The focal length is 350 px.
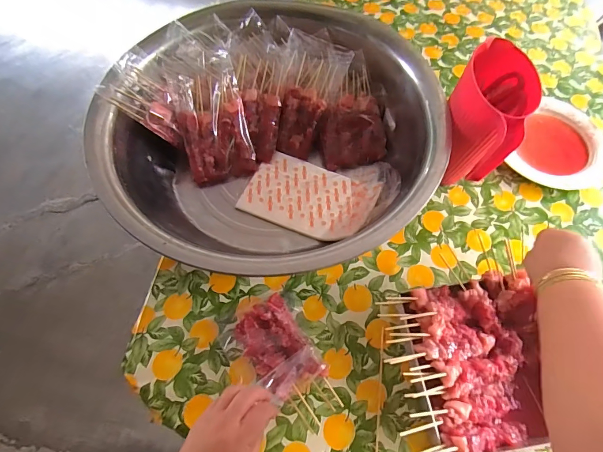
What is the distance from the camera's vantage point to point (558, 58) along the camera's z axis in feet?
2.897

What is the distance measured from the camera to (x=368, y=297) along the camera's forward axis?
601 millimetres

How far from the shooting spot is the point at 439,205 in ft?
2.257

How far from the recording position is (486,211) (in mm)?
683

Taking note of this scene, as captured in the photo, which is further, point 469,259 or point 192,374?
point 469,259

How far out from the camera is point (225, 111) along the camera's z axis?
676 mm

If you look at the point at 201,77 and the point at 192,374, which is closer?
the point at 192,374

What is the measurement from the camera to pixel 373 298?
604 mm

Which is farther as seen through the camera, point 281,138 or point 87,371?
point 87,371

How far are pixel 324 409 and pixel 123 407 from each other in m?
0.960

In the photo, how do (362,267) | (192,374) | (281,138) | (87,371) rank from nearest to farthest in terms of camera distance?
(192,374) → (362,267) → (281,138) → (87,371)

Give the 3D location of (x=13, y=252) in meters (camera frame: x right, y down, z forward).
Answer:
(-1.112, 0.103, 1.340)

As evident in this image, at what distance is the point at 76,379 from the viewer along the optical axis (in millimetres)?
1243

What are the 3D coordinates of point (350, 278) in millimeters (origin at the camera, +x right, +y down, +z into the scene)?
(87, 94, 616)

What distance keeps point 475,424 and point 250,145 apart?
0.598m

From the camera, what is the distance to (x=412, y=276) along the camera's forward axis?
621mm

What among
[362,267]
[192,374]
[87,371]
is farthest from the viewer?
[87,371]

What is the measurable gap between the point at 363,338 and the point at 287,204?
11.07 inches

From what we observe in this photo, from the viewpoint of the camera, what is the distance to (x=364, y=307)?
0.594 metres

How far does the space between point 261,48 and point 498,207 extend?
581 mm

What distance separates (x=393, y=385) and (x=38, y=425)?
1230mm

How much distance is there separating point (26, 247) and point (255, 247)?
46.58 inches

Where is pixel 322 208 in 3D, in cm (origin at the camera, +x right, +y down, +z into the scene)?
(4.1, -3.4, 66.8)
